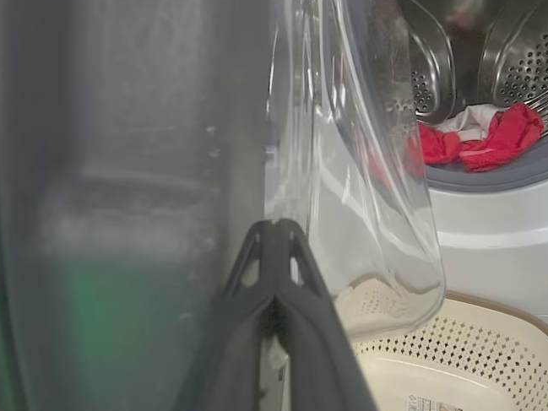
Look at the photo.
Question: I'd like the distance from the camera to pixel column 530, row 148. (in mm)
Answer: 496 millimetres.

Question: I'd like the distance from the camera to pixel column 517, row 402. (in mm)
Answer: 589 millimetres.

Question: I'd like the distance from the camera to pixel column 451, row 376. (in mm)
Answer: 627 millimetres.

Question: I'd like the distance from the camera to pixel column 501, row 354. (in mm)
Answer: 596 millimetres.

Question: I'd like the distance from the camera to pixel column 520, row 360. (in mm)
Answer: 580 millimetres.

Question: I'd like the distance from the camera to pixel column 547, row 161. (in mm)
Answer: 460 millimetres.

